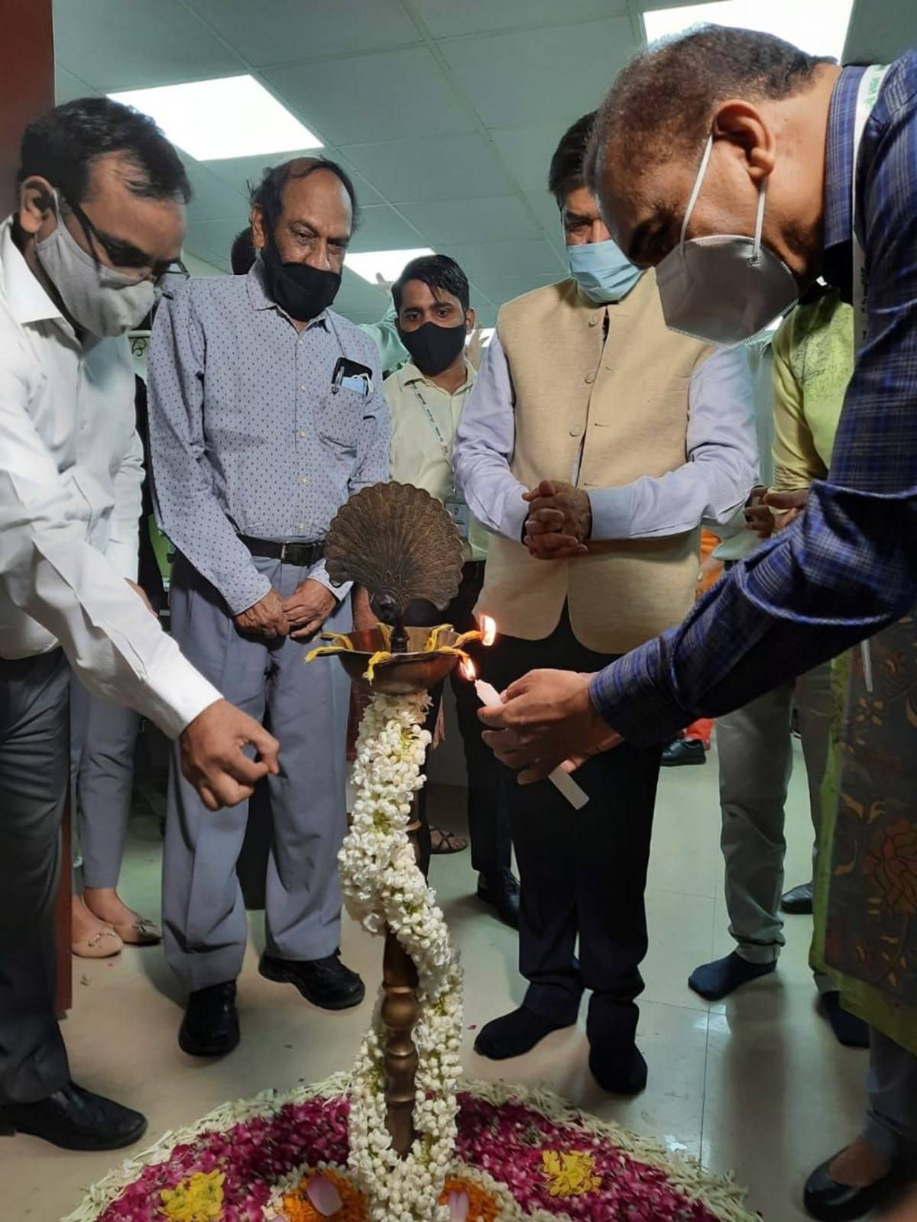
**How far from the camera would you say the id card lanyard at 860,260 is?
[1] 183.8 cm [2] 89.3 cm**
[2] 89.3 cm

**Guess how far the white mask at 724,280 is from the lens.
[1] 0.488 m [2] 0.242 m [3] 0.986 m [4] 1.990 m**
[3] 0.986 m

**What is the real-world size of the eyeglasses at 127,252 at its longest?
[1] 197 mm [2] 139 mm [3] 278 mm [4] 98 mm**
[2] 139 mm

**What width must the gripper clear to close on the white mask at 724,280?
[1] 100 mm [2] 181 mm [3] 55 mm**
[1] 100 mm

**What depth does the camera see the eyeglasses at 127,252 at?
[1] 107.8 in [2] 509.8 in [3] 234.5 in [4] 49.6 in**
[4] 49.6 in

